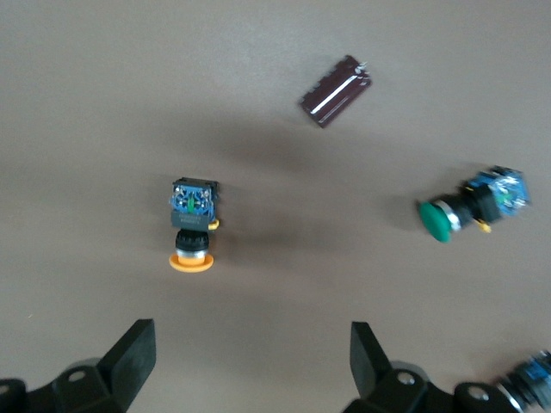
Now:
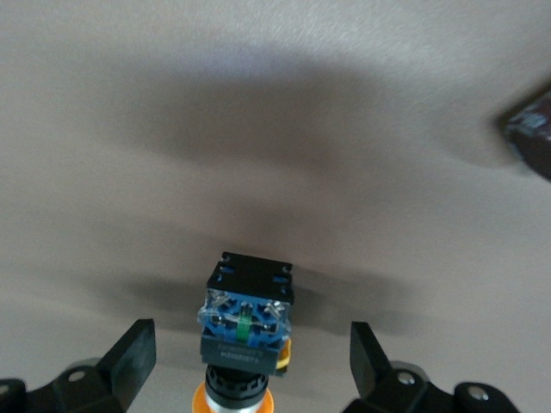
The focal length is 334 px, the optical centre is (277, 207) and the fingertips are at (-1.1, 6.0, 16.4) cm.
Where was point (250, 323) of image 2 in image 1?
[194, 202]
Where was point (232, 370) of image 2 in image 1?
[187, 230]
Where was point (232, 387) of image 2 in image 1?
[187, 240]
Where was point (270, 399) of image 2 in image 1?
[211, 257]
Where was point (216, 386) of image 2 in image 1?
[180, 241]
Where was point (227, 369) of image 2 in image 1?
[185, 230]
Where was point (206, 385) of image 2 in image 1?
[176, 244]
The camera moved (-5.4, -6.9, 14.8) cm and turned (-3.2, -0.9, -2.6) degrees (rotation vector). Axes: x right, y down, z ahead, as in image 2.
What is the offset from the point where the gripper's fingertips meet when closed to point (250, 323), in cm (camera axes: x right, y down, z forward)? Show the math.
Match in image 1: (194, 202)
Lens distortion: small
Without the rotation = (194, 202) rotated by (3.2, 0.9, 2.6) degrees = (200, 180)
Parallax in y = 180 − 323 = -143 px
Pixels from centre = 180 − 207 = -27 px
Depth = (focal length × move down − pixels from centre × move ahead) / parallax = (334 × (-6.9) − (-27) × 14.8) / (-143) = (-2304.6 − (-399.6)) / (-143) = -1905 / (-143) = 13.3 cm
Right of the camera = (x − centre x) × depth / focal length = (250 − 277) × 13.3 / 334 = -1.1 cm
Down from the camera = (y − centre y) × depth / focal length = (323 − 207) × 13.3 / 334 = 4.6 cm
From the fingertips = (right, down, depth) − fingertips = (-1.1, 4.6, 13.3) − (-1.1, 6.0, 16.4) = (0.0, -1.4, -3.1) cm
Between the fingers? maybe
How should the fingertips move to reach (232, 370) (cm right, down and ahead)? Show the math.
Match in image 1: (187, 230)
Lens distortion: small
Without the rotation = (187, 230) rotated by (3.2, 0.9, 2.6) degrees = (192, 207)
Parallax in y = 207 − 370 = -163 px
Pixels from centre = 207 − 207 = 0 px
Depth = (focal length × move down − pixels from centre × move ahead) / parallax = (334 × (-6.9) − 0 × 14.8) / (-163) = (-2304.6 − 0) / (-163) = -2304.6 / (-163) = 14.1 cm
Right of the camera = (x − centre x) × depth / focal length = (232 − 277) × 14.1 / 334 = -1.9 cm
Down from the camera = (y − centre y) × depth / focal length = (370 − 207) × 14.1 / 334 = 6.9 cm
From the fingertips = (right, down, depth) − fingertips = (-1.9, 6.9, 14.1) − (-1.1, 6.0, 16.4) = (-0.8, 0.9, -2.3) cm
Between the fingers? yes
